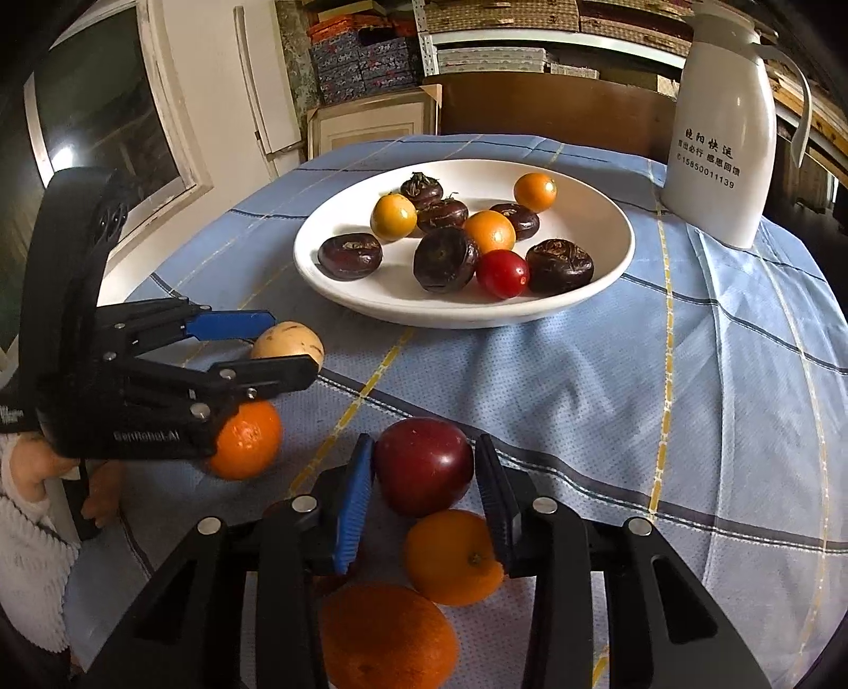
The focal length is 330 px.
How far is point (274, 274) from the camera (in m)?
0.268
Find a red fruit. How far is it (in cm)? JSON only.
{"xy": [422, 458], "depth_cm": 10.6}
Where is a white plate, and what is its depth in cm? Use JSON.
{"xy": [581, 216], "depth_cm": 23.5}
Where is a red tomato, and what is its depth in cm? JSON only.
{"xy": [502, 271], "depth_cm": 17.1}
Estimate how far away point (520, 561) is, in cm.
6.2
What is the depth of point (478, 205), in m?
0.282
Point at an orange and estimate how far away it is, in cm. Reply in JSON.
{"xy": [451, 565], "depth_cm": 8.5}
